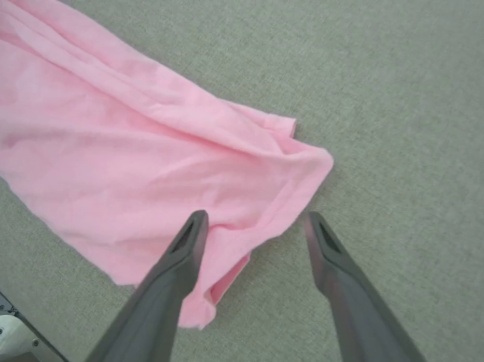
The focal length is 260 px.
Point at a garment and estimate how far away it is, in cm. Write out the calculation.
Position in the image: (120, 150)
Edge pixels: (41, 218), (148, 58)
Size in pixels = √((148 − 41)² + (218 − 58)²) = 192 px
Actual size ≈ 14.0 cm
Depth = focal length × actual size / size in pixels = 260 × 14.0 / 192 = 19.0 cm
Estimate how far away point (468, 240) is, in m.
0.181
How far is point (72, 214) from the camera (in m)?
0.174
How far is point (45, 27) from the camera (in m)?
0.196
